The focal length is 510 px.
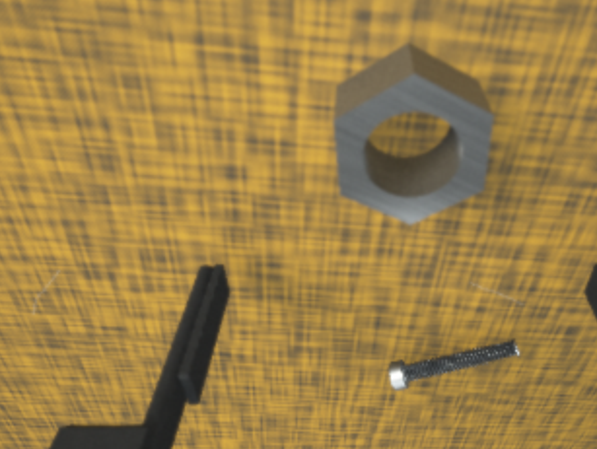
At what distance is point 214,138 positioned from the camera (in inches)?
4.02

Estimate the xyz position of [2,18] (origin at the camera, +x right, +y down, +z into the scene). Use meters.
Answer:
(-0.049, -0.035, 0.092)

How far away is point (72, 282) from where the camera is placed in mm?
132

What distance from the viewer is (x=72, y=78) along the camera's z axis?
0.319 ft

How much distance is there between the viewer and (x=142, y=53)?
0.093 metres

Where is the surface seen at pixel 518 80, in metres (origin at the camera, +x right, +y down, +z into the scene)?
(0.040, -0.026, 0.087)

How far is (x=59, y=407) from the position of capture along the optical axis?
0.170 metres

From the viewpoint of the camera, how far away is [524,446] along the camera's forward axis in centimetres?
16.6

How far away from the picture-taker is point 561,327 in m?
0.127

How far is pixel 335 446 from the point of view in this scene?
174 millimetres

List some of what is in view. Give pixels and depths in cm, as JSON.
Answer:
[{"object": "bolt", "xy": [448, 362], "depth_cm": 13.3}, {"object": "nut", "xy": [430, 170], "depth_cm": 9.3}]
